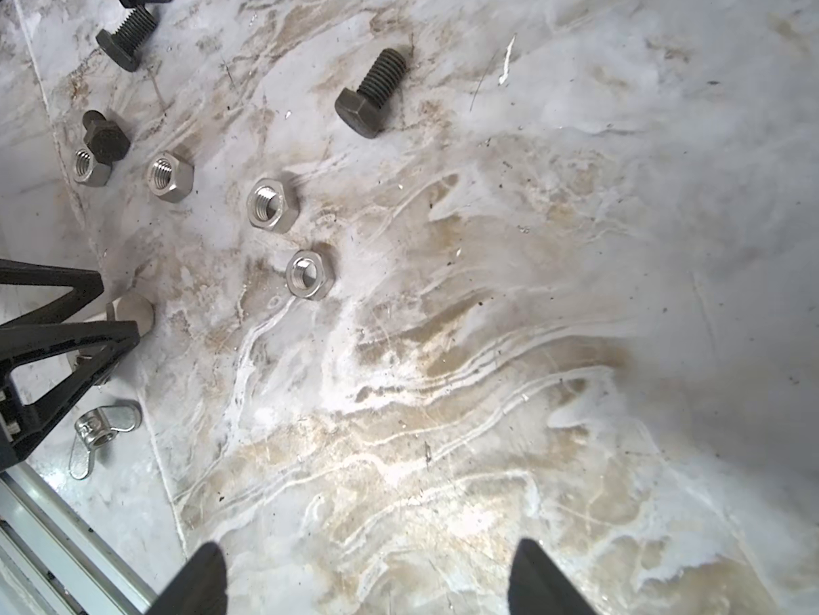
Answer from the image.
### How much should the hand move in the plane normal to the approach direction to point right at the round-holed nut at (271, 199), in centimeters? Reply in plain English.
The sideways and vertical offset from the gripper's axis to the round-holed nut at (271, 199) is 5.3 cm to the left and 2.7 cm up.

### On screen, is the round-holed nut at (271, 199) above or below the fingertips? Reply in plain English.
The round-holed nut at (271, 199) appears above the fingertips in the camera image.

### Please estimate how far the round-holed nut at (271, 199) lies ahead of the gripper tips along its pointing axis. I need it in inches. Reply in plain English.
The gripper's remaining advance to be level with the round-holed nut at (271, 199) is 6.9 in.

